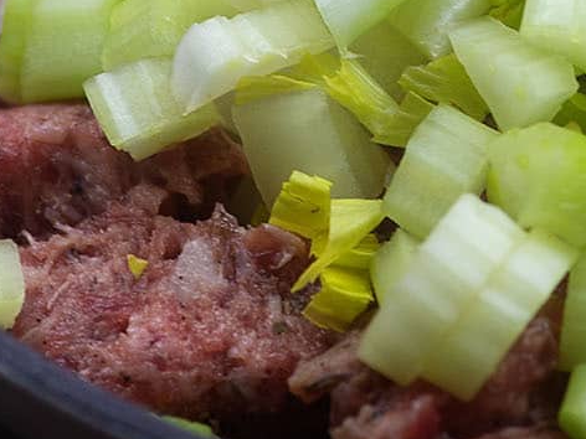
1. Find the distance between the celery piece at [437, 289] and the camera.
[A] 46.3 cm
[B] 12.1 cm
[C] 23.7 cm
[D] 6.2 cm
C
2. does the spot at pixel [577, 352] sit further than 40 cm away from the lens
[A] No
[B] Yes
A
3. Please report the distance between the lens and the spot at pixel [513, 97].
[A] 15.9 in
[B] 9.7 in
B
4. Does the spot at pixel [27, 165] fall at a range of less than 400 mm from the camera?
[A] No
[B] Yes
B
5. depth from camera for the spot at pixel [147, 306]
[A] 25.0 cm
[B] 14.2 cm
A
